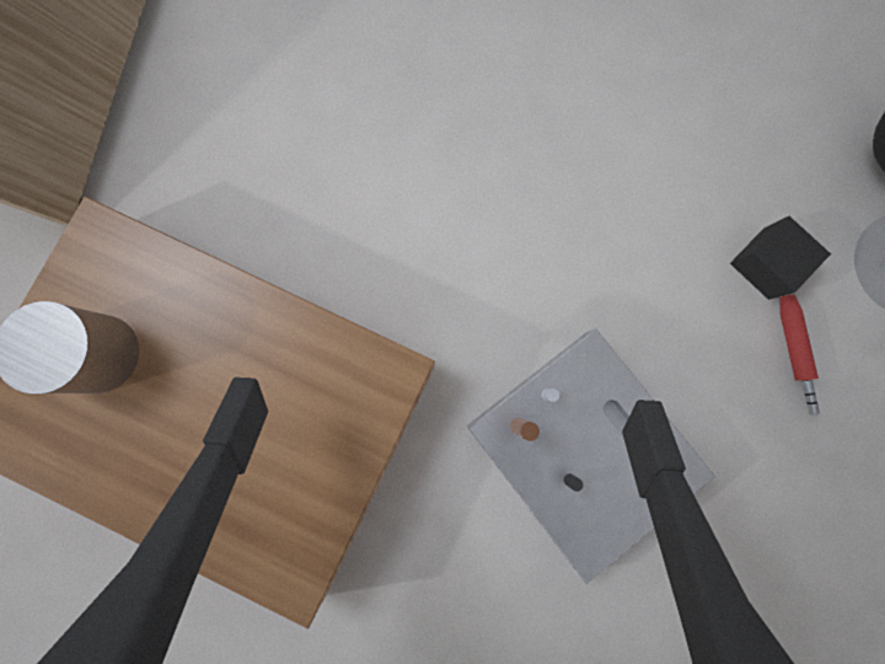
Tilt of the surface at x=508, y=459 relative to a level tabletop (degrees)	0
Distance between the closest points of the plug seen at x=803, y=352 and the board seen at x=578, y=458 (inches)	2.0
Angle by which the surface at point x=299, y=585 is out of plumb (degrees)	90
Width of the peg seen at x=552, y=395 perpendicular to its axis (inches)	0.2
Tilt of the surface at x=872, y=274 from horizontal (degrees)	90
